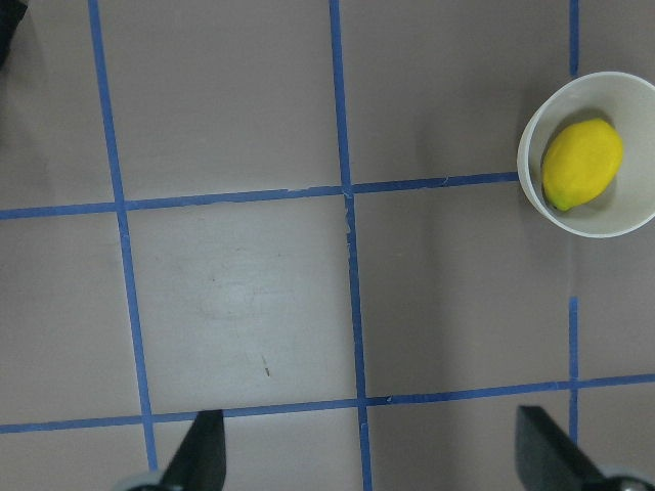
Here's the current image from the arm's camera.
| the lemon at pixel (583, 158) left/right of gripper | right |
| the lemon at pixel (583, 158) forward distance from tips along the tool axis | 0.297 metres |
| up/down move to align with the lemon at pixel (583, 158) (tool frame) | up by 0.108 metres |
